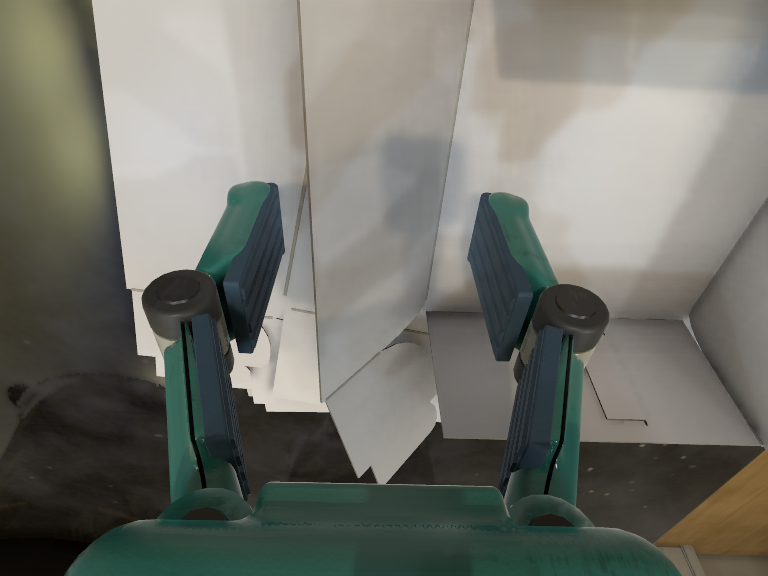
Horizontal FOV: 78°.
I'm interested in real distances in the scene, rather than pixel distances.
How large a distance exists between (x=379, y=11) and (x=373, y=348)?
123mm

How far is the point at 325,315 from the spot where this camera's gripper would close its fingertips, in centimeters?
3.2

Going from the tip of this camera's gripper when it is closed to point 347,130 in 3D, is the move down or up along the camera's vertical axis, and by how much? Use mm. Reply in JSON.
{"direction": "up", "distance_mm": 27}

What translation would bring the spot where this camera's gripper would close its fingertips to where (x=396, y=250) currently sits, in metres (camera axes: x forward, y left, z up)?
(0.034, -0.006, 0.001)

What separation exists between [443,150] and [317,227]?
6.0 cm

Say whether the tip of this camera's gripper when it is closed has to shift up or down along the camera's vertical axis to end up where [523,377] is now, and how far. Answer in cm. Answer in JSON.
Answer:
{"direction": "down", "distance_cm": 3.2}

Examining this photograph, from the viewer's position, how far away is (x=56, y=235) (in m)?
0.195

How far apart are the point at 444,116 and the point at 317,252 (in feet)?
0.205

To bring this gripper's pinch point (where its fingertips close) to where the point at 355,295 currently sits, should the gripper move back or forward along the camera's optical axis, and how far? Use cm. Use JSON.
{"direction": "forward", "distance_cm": 2.6}

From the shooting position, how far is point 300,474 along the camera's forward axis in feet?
1.089

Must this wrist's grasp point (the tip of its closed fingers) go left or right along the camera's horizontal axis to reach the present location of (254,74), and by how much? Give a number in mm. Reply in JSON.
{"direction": "left", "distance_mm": 39}

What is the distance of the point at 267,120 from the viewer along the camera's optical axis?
0.519 feet

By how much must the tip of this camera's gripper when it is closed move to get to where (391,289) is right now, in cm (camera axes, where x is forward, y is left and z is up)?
(4.6, -0.4, -1.3)

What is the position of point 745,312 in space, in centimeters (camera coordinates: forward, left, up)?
(18.8, -14.3, -1.0)

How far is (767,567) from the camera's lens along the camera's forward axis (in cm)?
258.7

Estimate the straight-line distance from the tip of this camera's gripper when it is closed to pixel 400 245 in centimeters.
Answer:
3.6

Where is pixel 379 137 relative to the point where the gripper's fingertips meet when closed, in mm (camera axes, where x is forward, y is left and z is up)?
(-4, 0, 29)

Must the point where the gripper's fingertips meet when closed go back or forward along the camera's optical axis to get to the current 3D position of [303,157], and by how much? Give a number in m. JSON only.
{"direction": "forward", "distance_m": 0.032}

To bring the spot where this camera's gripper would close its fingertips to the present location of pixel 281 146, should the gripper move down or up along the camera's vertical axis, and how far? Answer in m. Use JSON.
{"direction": "up", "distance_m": 0.037}

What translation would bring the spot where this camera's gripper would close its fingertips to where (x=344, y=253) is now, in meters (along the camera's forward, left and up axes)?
(0.009, 0.010, -0.002)
